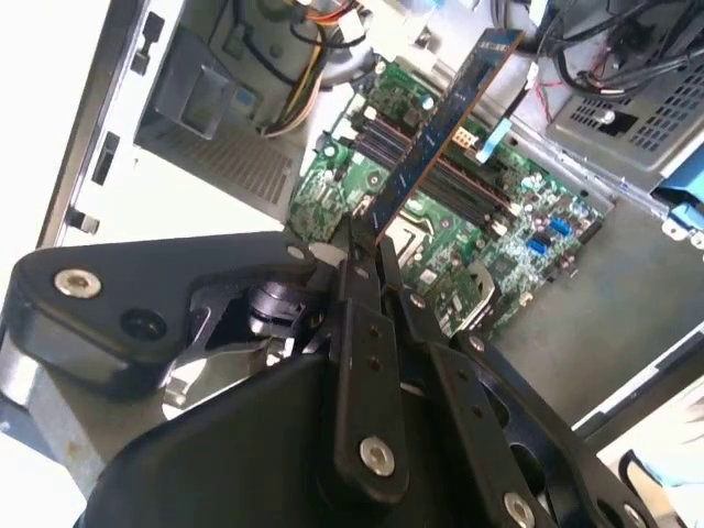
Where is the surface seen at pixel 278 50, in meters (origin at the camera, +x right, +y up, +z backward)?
(-0.054, 0.159, -0.323)

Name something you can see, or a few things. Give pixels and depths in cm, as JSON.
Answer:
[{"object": "ram", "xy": [441, 120], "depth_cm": 14.7}]

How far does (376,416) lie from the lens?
7.0cm

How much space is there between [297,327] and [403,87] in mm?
270

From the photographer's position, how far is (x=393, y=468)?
0.063m

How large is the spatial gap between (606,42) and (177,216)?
0.321 metres

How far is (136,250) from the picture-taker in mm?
82

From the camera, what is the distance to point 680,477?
93.0cm

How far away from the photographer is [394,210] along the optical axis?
149 mm

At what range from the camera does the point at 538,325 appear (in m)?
0.403

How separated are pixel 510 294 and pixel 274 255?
360 mm

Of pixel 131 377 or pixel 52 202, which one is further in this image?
pixel 52 202

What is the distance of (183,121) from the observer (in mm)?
202

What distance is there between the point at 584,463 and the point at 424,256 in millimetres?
317

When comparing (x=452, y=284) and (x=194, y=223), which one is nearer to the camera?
(x=194, y=223)

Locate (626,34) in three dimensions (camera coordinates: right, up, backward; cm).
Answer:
(19.3, 16.0, -30.1)

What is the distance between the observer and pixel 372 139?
34.1 cm

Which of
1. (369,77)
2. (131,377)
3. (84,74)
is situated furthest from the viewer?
(369,77)
